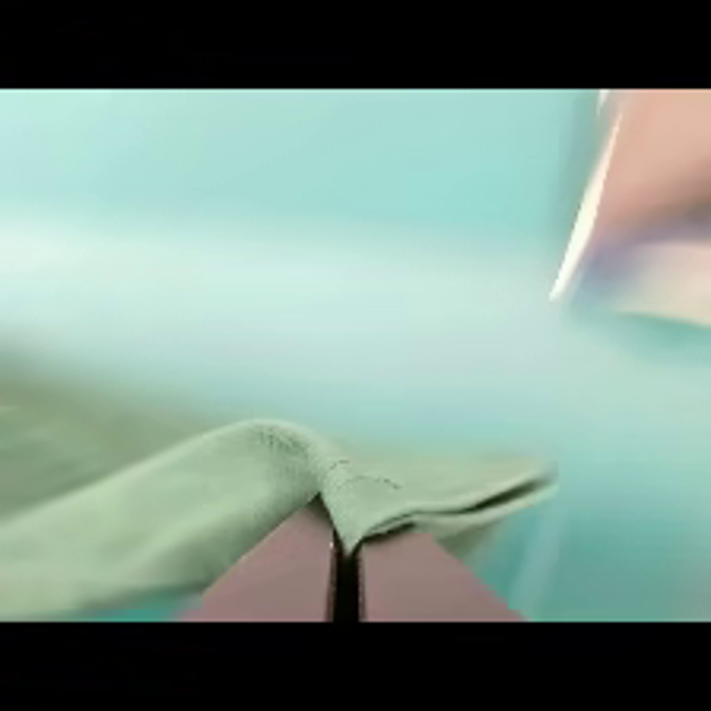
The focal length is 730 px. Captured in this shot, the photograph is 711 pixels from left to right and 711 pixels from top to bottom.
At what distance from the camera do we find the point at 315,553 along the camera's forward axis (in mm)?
129
